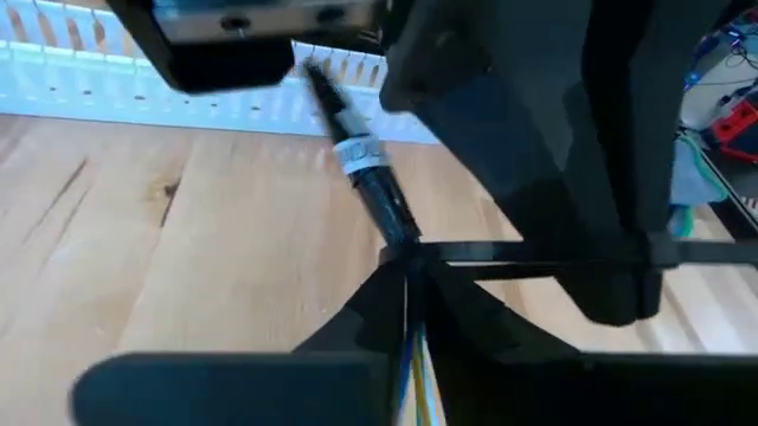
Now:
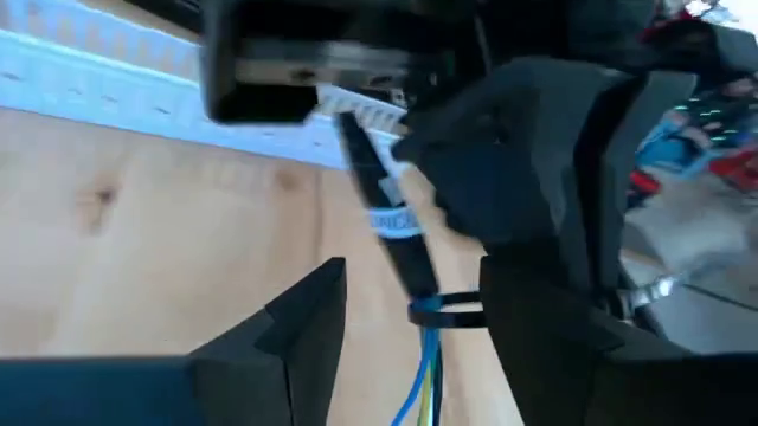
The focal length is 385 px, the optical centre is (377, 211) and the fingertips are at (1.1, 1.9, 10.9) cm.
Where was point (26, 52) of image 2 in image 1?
[96, 71]
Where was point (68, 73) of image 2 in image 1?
[130, 82]
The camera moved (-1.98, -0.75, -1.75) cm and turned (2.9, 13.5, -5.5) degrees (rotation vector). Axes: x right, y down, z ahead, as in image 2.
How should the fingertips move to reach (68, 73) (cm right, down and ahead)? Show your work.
Match in image 1: (130, 82)
Lens distortion: small
With the camera's turn undone = (130, 82) rotated by (-2.9, -13.5, 5.5) degrees = (0, 47)
Parallax in x = 0 - 68 = -68 px
Pixels from centre = 0 - 377 = -377 px
Depth = (focal length * move right - pixels from centre * move ahead) / parallax = (385 * (-1.98) - (-377) * (-1.75)) / (-68) = (-762.3 - 659.75) / (-68) = -1422.05 / (-68) = 20.9 cm
Right of the camera ~ -17.0 cm
Down from the camera ~ -7.6 cm
Offset = (right, down, depth) - fingertips = (-17.0, -7.6, 20.9) - (1.1, 1.9, 10.9) = (-18.1, -9.5, 10.0) cm
Would closing now pinch that exact spot? no
